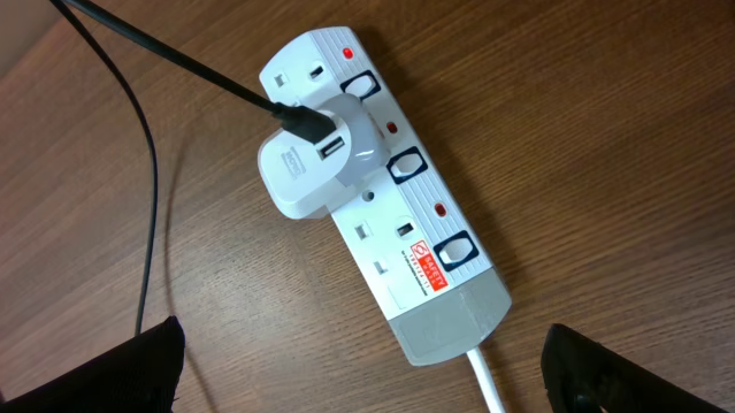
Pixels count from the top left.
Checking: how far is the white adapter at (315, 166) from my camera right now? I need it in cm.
19
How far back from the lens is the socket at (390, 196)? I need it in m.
0.21
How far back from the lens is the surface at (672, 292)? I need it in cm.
19
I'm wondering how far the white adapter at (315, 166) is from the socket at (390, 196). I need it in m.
0.05
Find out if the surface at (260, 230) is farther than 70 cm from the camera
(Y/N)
N
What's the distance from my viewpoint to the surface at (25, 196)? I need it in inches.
14
